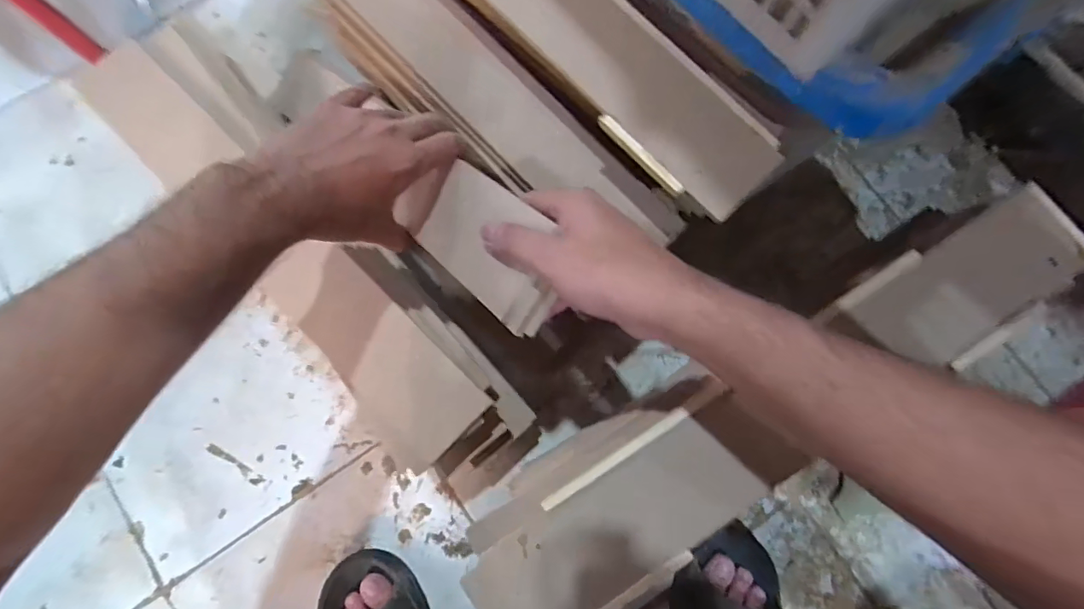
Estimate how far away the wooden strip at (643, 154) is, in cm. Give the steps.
Opposite edges: (598, 115), (680, 194)
Actual size ≈ 7.9 cm
Size in the image = √((680 - 598)² + (194 - 115)²) = 114 px
Focal length ≈ 480 px
Depth = focal length × actual size / size in the image = 480 × 7.9 / 114 = 33.3 cm
